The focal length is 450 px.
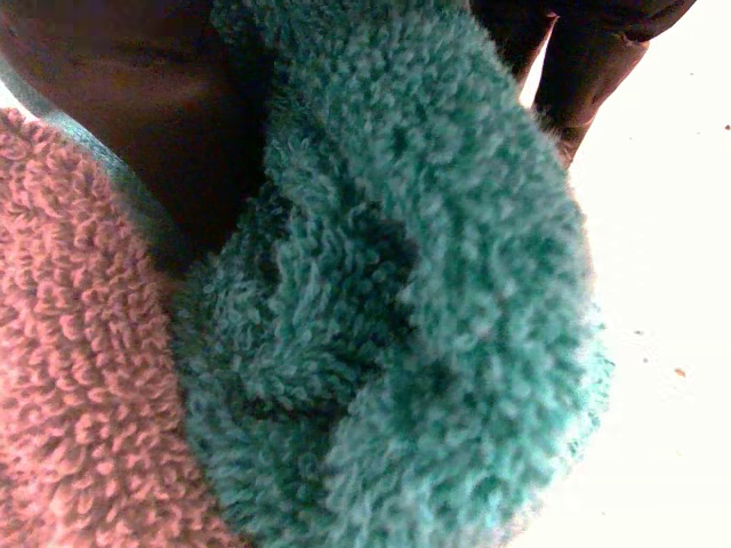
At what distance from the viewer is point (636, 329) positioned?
472 millimetres

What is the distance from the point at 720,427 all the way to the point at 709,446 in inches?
0.87

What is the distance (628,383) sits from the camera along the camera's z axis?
0.47m

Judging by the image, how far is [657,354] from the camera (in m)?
0.47

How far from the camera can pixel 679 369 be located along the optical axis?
0.46 meters

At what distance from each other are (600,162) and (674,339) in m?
0.20

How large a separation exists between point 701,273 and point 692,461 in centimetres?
19.1

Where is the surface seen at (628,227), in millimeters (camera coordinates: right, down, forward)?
(287, -46, 480)

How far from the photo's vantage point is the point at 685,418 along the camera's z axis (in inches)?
17.86

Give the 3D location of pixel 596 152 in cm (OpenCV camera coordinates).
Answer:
(26.0, -13.1, 49.4)

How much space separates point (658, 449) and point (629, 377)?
0.08 m

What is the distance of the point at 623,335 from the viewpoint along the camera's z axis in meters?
0.48

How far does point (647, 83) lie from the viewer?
19.07 inches

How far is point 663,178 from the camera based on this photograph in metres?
0.47

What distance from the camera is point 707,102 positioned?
1.532ft

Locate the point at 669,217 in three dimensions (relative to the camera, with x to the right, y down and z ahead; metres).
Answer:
(0.325, -0.056, 0.470)

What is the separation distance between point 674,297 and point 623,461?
0.592 ft

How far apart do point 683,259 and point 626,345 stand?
0.348ft
